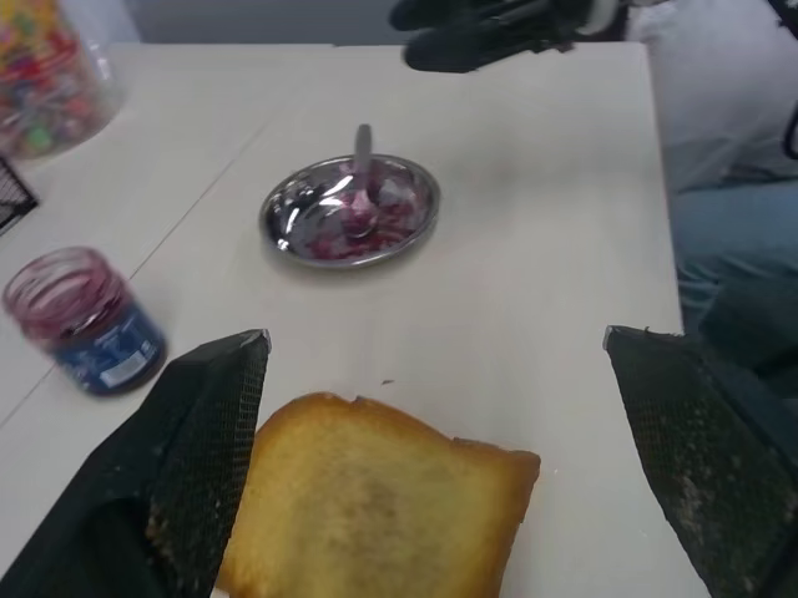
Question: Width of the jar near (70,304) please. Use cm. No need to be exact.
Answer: 5 cm

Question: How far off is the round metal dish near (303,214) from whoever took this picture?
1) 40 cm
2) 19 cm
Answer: 1

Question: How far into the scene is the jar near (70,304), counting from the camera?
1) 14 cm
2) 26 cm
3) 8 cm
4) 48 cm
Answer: 2

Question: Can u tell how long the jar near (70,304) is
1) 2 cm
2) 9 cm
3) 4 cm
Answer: 2

